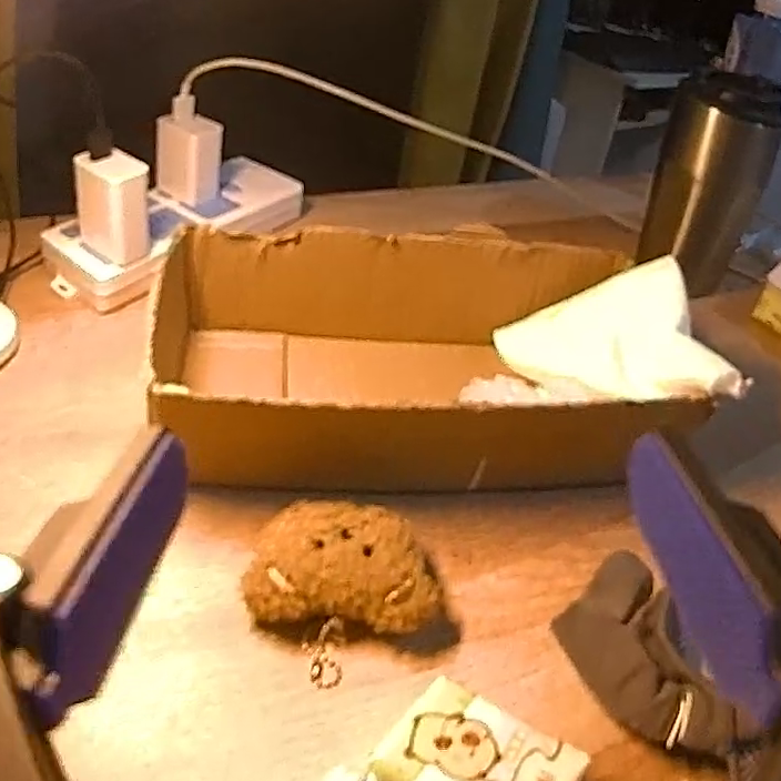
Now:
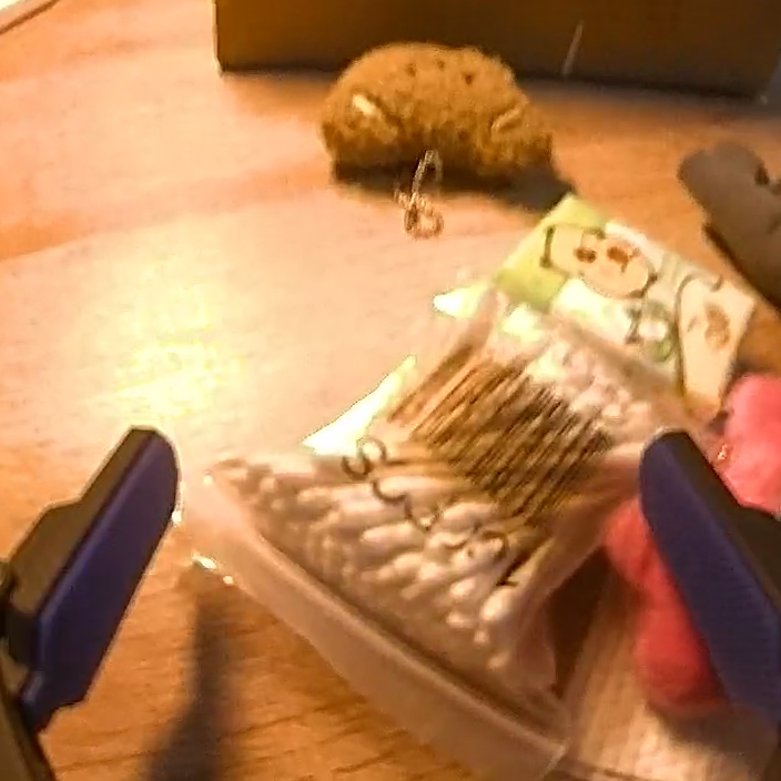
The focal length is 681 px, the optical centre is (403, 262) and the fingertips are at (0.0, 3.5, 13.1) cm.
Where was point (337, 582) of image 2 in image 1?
out of view
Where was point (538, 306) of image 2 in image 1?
out of view
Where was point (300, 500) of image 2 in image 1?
out of view
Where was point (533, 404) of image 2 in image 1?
out of view
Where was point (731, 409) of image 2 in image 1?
out of view
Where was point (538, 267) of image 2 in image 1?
[402, 757]
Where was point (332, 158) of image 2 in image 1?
[251, 616]
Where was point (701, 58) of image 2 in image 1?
[604, 464]
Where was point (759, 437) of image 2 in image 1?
out of view
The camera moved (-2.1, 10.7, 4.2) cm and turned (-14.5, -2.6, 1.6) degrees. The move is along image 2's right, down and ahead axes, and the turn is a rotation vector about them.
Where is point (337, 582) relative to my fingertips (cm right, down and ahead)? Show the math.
Match in image 1: out of view, so can't triangulate
Depth ≈ 11.1 cm
Right of the camera ≈ -1.2 cm
Down from the camera ≈ 5.7 cm
Offset = (right, down, depth) - fingertips = (-1.2, 5.7, 11.1) - (0.0, 3.5, 13.1) = (-1.2, 2.2, -2.0) cm
Between the fingers? maybe
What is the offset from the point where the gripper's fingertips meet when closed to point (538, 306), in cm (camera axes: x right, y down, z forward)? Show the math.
Match in image 1: out of view, so can't triangulate
Depth ≈ 16.0 cm
Right of the camera = (x - centre x) * depth / focal length = (538 - 403) * 16.0 / 681 = 3.2 cm
Down from the camera = (y - centre y) * depth / focal length = (306 - 262) * 16.0 / 681 = 1.0 cm
Offset = (right, down, depth) - fingertips = (3.2, 1.0, 16.0) - (0.0, 3.5, 13.1) = (3.2, -2.5, 2.9) cm
Between the fingers? no
